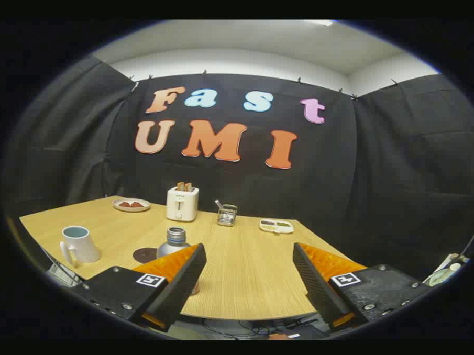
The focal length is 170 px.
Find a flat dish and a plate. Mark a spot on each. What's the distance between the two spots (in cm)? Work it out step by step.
Flat dish: at (276, 226), depth ~ 80.8 cm
Plate: at (131, 204), depth ~ 74.2 cm
Offset in the image plane ~ 77.1 cm
Depth offset = 80.8 - 74.2 = 6.6 cm
Total distance = sqrt(offset in the image plane**2 + depth offset**2) = sqrt(77.1**2 + 6.6**2) = 77.4 cm
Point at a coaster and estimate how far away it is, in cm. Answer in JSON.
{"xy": [145, 254], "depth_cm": 36.0}
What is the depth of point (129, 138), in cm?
100.6
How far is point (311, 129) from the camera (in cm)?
99.3
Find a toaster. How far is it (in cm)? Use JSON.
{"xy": [182, 203], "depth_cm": 71.0}
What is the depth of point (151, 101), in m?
1.000
